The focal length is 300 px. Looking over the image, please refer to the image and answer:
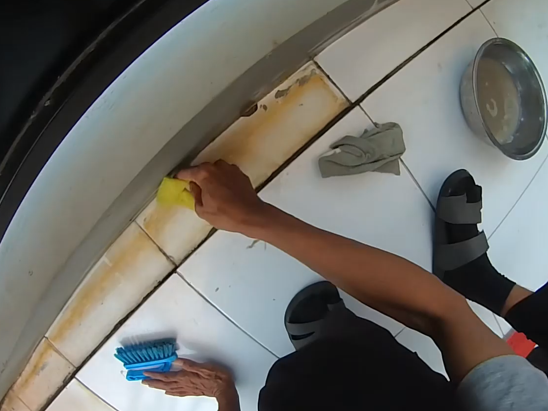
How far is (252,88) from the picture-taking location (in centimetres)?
45.4

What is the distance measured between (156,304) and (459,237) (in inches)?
21.38

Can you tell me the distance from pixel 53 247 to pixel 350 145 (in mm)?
412

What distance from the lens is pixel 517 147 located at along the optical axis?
0.44 m

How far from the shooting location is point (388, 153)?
426mm

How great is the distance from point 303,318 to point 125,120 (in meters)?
0.39

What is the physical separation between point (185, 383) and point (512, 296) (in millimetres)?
588

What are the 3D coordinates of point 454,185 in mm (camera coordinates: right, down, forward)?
(288, -33, 421)

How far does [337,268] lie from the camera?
12.31 inches

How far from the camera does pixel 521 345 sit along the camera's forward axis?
21.72 inches

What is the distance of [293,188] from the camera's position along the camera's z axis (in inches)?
17.75

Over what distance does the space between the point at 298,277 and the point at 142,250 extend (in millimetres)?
271

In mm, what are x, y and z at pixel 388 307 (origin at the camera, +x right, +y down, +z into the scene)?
(126, 114, 307)

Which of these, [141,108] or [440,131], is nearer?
[141,108]

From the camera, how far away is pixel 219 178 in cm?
35.9

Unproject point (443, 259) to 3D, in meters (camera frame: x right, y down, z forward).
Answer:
(0.299, 0.097, 0.471)

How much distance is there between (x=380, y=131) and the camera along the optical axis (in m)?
0.43

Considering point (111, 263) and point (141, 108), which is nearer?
point (141, 108)

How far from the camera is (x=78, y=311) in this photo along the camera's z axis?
1.607ft

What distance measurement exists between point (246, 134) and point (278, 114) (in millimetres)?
61
